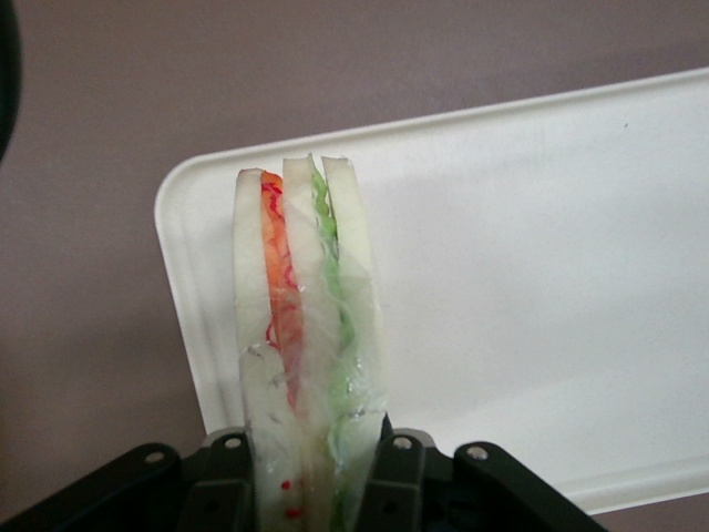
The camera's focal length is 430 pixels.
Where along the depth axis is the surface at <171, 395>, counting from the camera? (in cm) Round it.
27 cm

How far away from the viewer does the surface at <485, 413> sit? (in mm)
279 mm

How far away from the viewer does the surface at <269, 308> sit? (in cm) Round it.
14 cm

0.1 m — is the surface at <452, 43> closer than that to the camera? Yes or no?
No

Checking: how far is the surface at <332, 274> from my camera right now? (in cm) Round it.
14 cm

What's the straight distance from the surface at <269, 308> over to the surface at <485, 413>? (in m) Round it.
0.20 m

